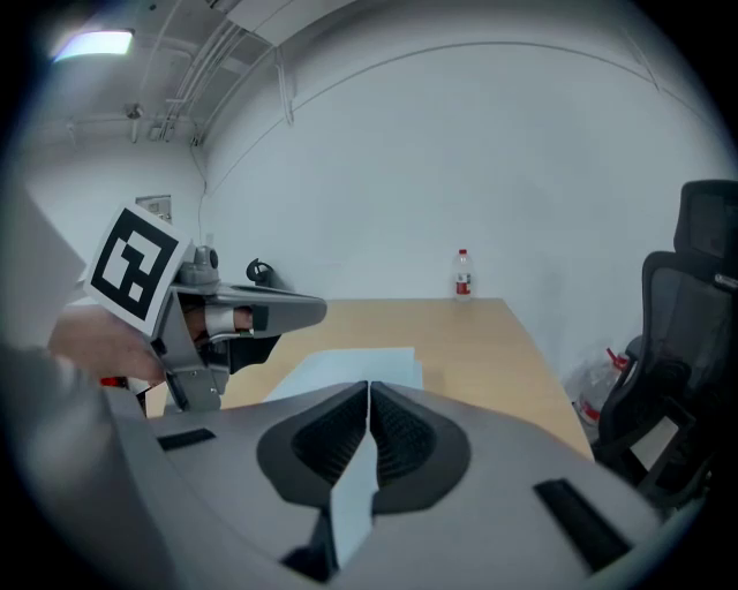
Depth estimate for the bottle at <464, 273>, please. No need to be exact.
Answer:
It's about 0.69 meters away.
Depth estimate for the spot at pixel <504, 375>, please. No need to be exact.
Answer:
It's about 0.29 meters away.
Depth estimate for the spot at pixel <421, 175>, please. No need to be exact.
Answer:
It's about 0.68 meters away.
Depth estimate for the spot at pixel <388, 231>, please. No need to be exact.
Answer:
It's about 0.82 meters away.
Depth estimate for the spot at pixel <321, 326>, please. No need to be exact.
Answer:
It's about 0.67 meters away.
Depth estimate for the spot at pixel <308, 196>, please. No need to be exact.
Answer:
It's about 0.95 meters away.
